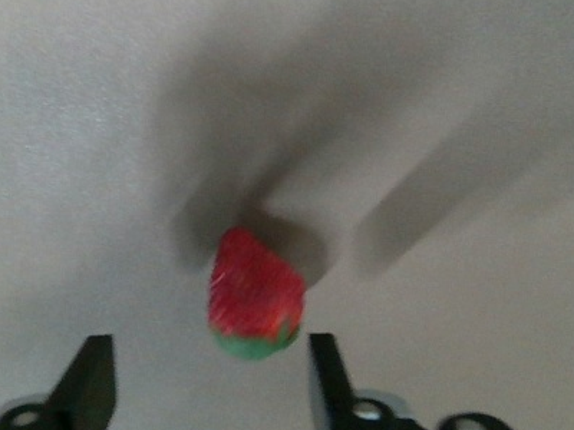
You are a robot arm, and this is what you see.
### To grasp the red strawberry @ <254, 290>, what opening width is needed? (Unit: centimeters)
2.8 centimeters

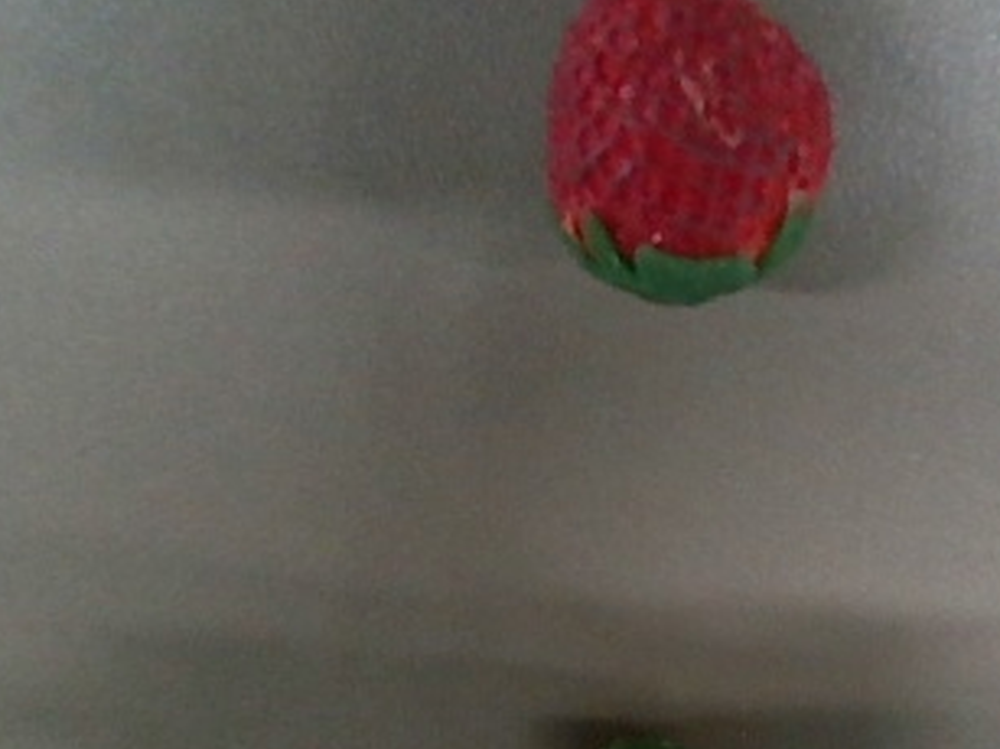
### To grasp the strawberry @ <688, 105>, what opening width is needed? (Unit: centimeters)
3.3 centimeters

